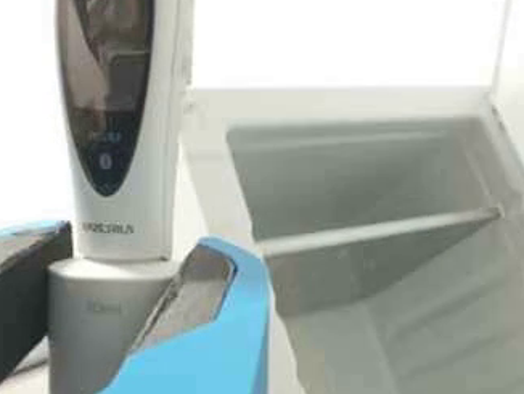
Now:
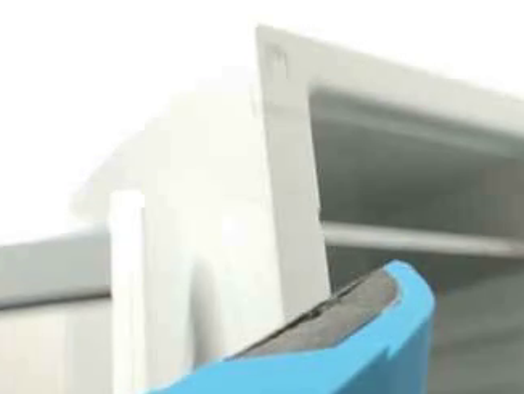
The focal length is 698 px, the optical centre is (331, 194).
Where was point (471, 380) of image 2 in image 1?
[457, 340]
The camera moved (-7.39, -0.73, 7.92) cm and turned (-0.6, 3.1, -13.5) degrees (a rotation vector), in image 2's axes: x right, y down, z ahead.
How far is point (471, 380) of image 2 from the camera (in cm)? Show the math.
Same point in image 1: (457, 340)
Lens distortion: small
With the camera's turn undone = (457, 340) rotated by (0.6, -3.1, 13.5) degrees = (382, 352)
Disparity in x = 382 - 471 = -89 px
Pixels from centre = 382 - 331 = 51 px
Depth = (focal length × move right - pixels from centre × move ahead) / disparity = (698 × (-7.39) - 51 × 7.92) / (-89) = (-5158.22 - 403.92) / (-89) = -5562.14 / (-89) = 62.5 cm
